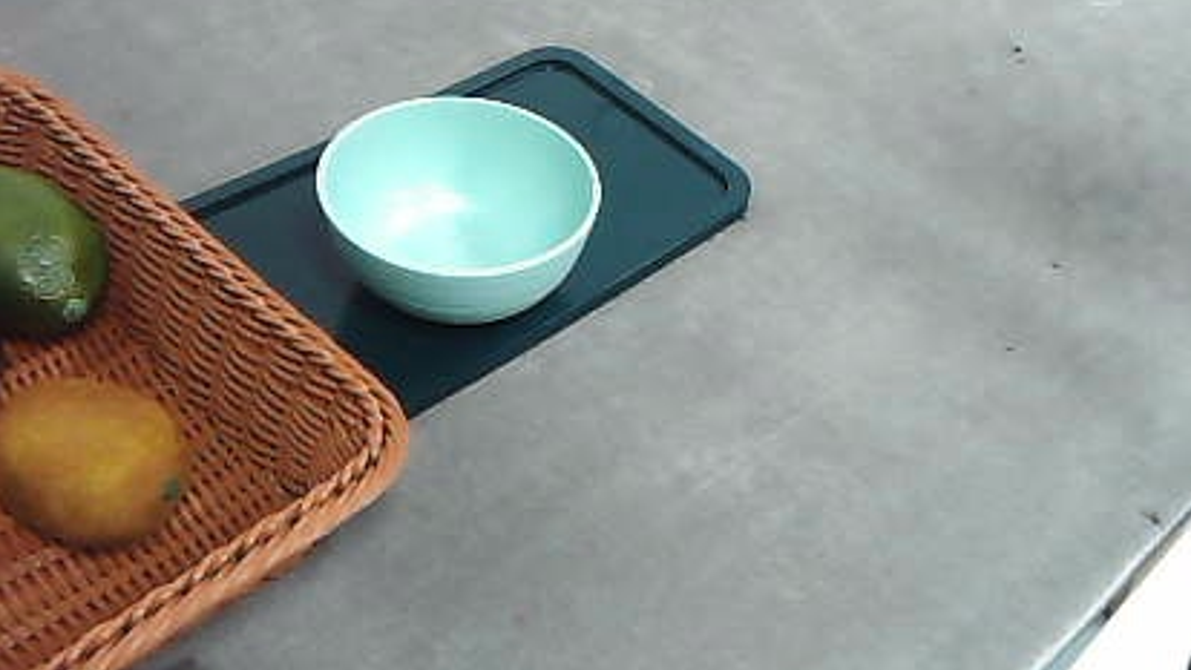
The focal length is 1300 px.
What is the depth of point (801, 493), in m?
0.551
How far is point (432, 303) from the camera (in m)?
0.566
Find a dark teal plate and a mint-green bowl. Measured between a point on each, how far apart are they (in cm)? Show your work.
Dark teal plate: pixel (674, 188), depth ≈ 67.1 cm
Mint-green bowl: pixel (458, 199), depth ≈ 62.7 cm
Difference in the image plane ≈ 10.3 cm
Depth difference = 67.1 − 62.7 = 4.4 cm
Distance = √(difference in the image plane² + depth difference²) = √(10.3² + 4.4²) = 11.2 cm
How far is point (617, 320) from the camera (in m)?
0.607
